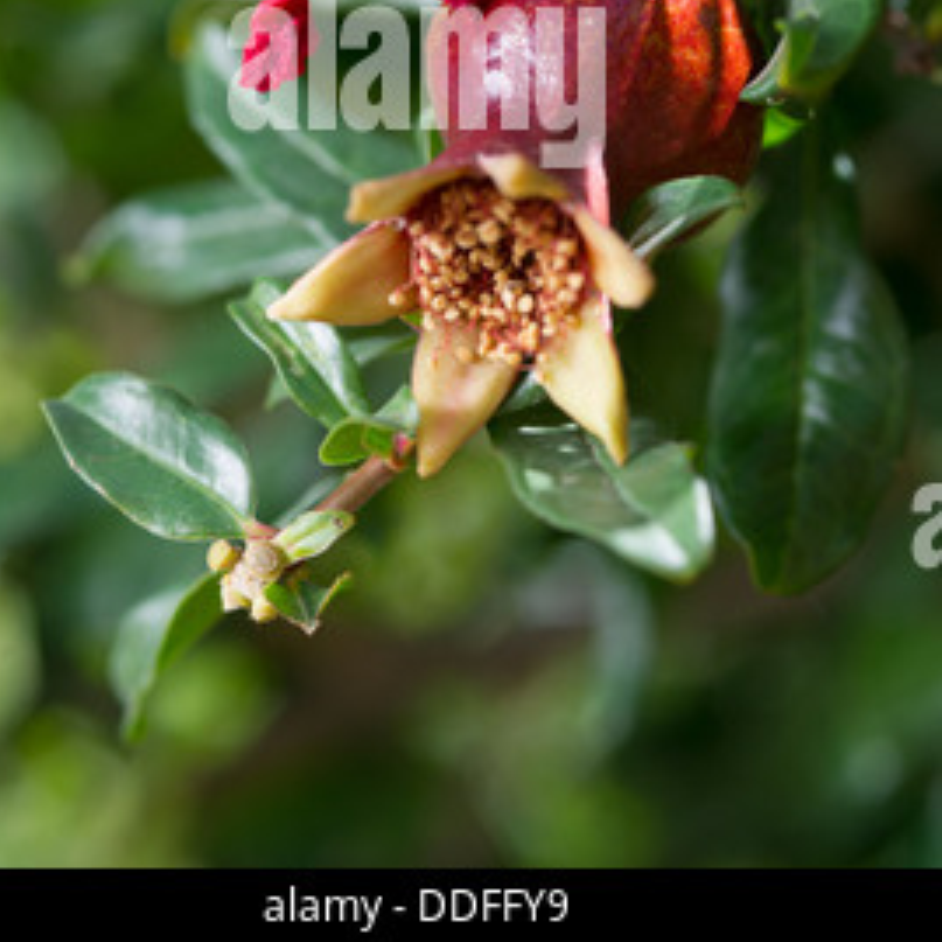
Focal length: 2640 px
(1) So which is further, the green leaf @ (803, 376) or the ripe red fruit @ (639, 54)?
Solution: The green leaf
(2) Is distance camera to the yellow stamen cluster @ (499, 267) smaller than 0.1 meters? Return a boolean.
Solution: False
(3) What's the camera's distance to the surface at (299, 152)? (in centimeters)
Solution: 28.7 centimeters
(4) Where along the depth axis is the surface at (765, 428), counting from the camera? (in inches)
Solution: 10.2 inches
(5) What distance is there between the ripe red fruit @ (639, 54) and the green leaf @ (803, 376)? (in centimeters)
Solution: 5.2 centimeters
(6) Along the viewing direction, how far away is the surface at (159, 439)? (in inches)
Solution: 9.3 inches
